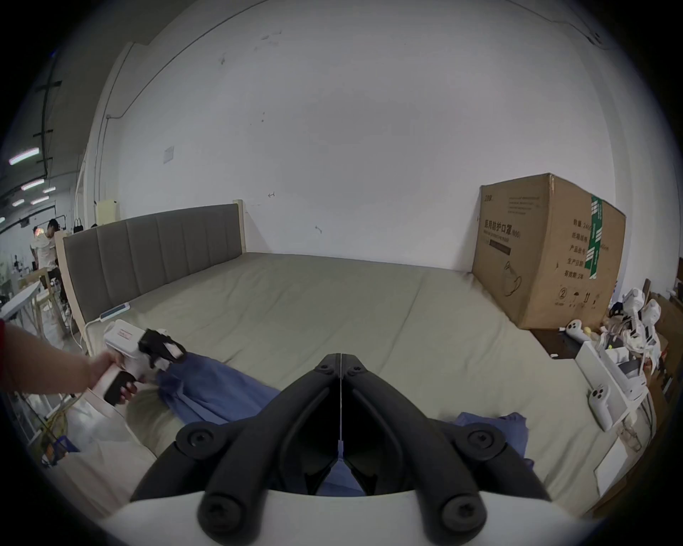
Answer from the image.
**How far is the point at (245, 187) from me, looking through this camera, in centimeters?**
123.1 cm

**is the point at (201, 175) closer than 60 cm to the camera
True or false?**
false

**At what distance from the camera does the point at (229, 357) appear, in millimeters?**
381 mm

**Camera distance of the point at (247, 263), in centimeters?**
107.3 cm

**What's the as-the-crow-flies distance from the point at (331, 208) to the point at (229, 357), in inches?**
37.6 in

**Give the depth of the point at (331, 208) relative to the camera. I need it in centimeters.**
113.1 cm

